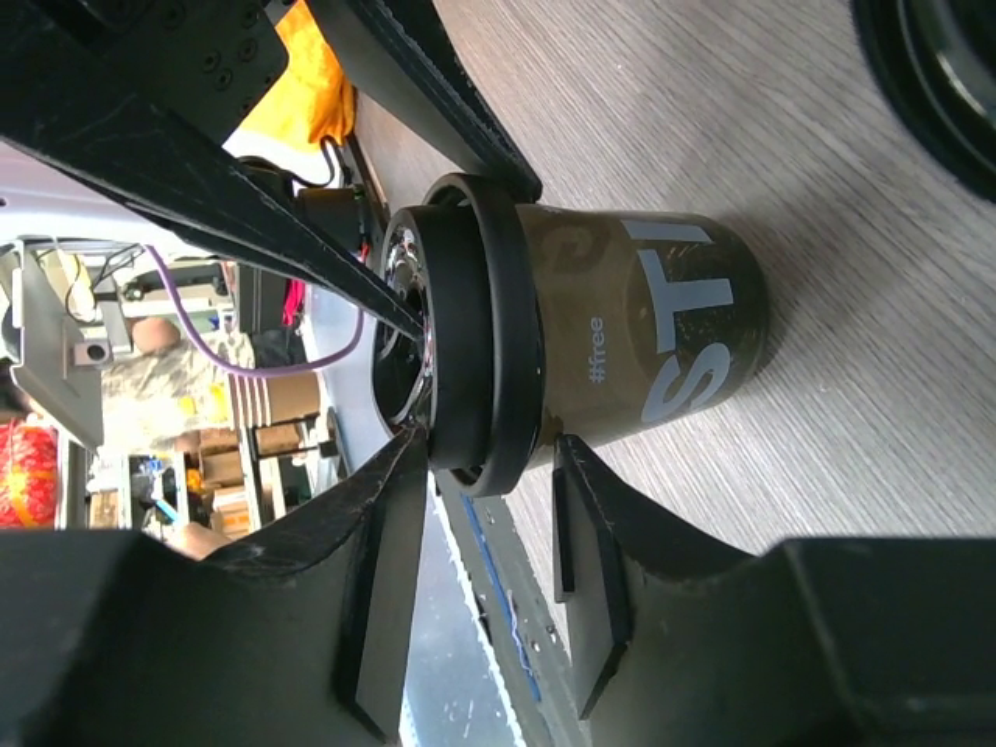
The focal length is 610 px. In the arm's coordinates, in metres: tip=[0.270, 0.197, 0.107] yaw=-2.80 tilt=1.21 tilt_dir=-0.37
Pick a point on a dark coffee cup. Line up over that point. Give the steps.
Dark coffee cup: at (669, 327)
Going straight down, the gripper lands at: (489, 446)
Offset right in the image ≈ 0.008 m
Offset up in the image ≈ 0.027 m
Image right, in the arm's axes = (cos(yaw), sin(yaw)) = (cos(-2.80), sin(-2.80)) = (-0.942, -0.335)
Image up, in the arm's axes = (-sin(yaw), cos(yaw)) = (0.335, -0.942)
Move = offset right · image right + offset up · image up = 0.008 · (-0.942, -0.335) + 0.027 · (0.335, -0.942) = (0.002, -0.028) m
Target = tip + move = (0.270, 0.197) + (0.002, -0.028) = (0.272, 0.169) m
Length of the move = √(0.002² + (-0.028)²) = 0.028 m
Lined up to begin with (within 0.02 m)? 0.028 ≥ 0.02, so no
